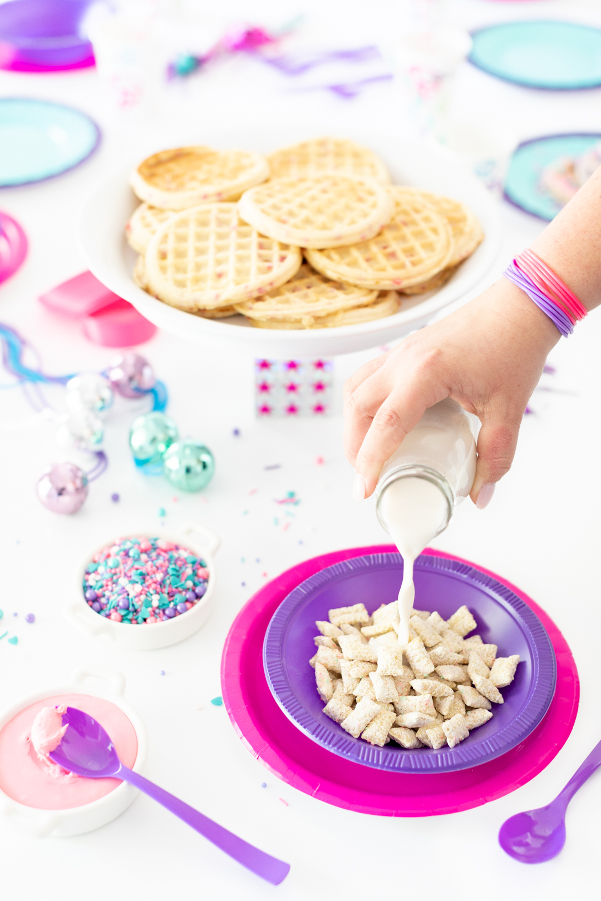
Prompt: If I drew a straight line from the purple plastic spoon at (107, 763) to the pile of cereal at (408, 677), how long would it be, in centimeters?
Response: Around 19.9 cm

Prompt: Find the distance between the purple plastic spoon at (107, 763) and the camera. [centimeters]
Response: Around 73.3 cm

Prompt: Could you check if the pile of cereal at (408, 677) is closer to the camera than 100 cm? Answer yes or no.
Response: Yes

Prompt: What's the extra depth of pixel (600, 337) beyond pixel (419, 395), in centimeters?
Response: Around 39.1 cm

